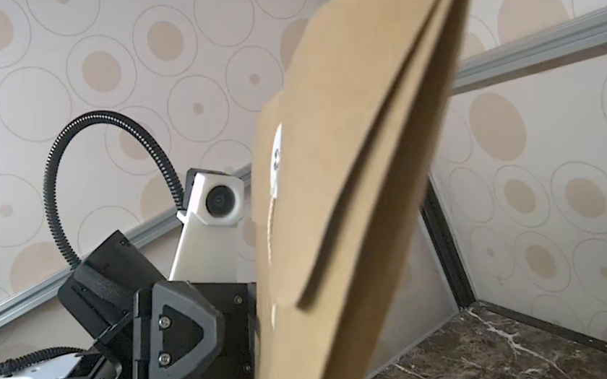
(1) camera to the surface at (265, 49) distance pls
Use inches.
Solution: 34.5 inches
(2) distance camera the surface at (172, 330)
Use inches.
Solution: 11.6 inches
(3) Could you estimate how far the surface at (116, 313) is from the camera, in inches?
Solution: 14.5 inches
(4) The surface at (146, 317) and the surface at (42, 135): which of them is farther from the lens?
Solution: the surface at (42, 135)
